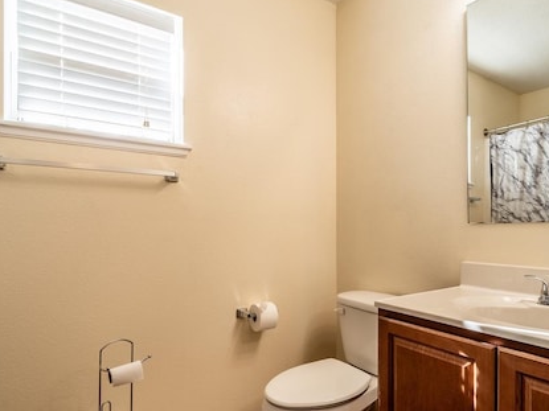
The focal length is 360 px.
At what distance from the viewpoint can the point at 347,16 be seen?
2209 millimetres

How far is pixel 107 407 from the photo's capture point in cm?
148

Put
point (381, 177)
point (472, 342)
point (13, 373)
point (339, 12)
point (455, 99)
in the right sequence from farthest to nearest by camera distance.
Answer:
1. point (339, 12)
2. point (381, 177)
3. point (455, 99)
4. point (13, 373)
5. point (472, 342)

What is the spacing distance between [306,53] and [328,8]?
0.36 m

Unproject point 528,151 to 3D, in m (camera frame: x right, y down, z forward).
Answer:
(1.00, -0.21, 1.38)

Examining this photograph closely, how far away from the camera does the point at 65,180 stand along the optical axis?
1.46m

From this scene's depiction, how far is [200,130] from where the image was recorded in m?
1.77

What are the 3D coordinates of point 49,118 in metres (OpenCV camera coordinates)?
(-0.89, -0.34, 1.48)

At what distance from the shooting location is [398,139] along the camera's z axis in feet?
6.04

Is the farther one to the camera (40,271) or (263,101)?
(263,101)

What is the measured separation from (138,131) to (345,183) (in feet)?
3.86

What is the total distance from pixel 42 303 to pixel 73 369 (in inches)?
11.7

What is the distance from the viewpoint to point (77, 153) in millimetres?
1487

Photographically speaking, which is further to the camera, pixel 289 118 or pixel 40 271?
pixel 289 118

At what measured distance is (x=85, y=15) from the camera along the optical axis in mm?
1590

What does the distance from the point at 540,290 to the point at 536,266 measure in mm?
93

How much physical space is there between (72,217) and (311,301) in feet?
4.31

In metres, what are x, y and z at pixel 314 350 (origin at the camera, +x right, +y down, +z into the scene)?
(0.24, 0.87, 2.08)

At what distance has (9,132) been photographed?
1370mm

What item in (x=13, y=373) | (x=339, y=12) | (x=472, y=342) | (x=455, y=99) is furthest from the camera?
(x=339, y=12)

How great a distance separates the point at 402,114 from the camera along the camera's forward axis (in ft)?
6.00

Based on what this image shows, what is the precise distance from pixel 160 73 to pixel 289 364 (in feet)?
5.42
